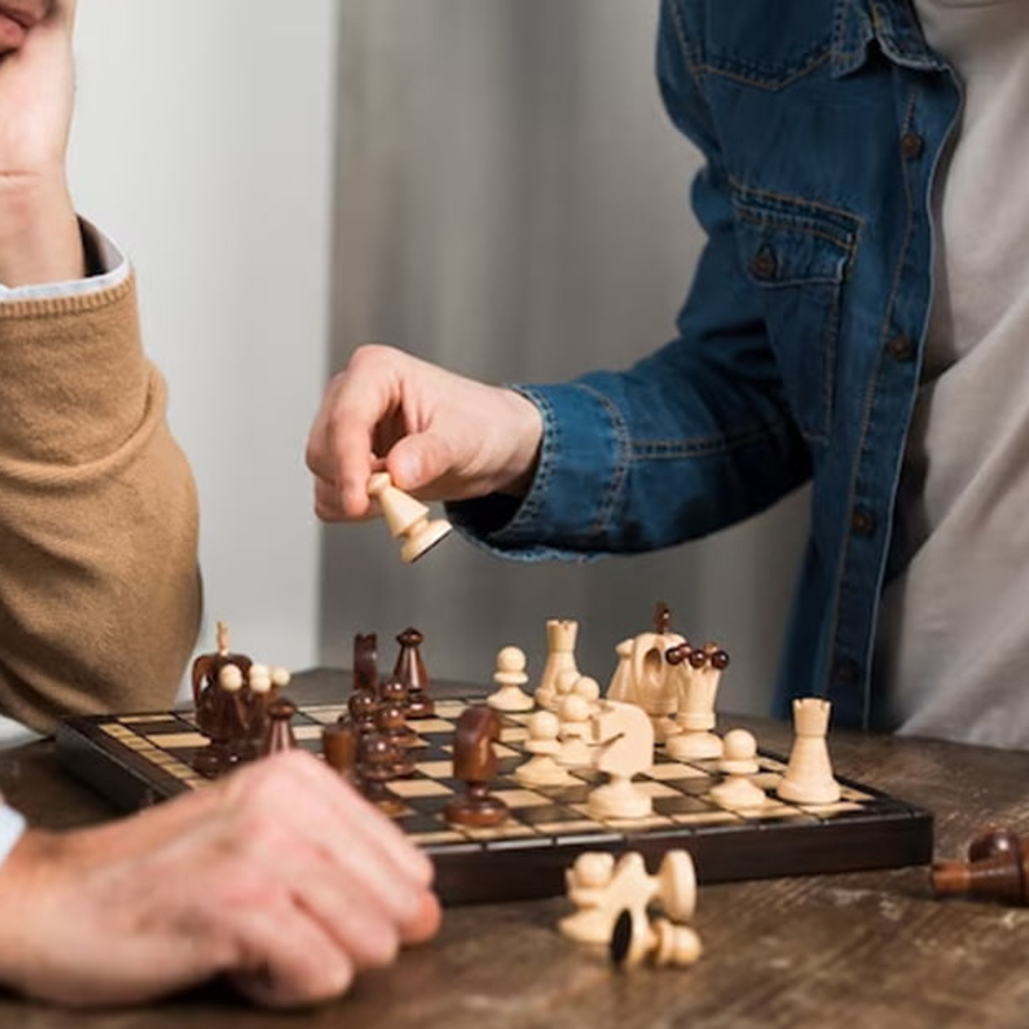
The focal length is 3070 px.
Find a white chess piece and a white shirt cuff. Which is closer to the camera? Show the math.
White chess piece: at (621, 760), depth: about 118.0 cm
White shirt cuff: at (42, 289), depth: about 139.5 cm
Compare the depths: 118.0 < 139.5
Closer to the camera: white chess piece
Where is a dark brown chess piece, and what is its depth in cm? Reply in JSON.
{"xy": [215, 706], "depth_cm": 125.4}
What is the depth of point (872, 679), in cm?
165.3
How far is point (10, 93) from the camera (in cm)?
142.4
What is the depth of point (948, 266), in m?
1.590
